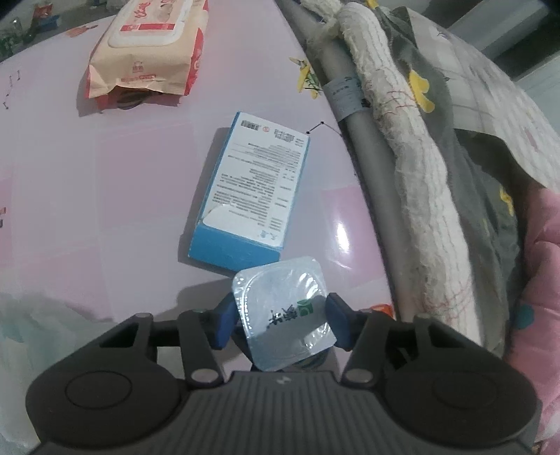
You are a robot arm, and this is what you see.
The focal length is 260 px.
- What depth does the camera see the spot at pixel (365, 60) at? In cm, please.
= 24.1
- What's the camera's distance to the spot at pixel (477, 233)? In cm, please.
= 25.2
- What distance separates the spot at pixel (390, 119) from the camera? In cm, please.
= 23.5
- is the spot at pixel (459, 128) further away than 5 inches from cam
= Yes.
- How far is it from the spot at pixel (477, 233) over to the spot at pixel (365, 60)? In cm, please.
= 24.3
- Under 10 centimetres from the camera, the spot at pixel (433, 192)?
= No.
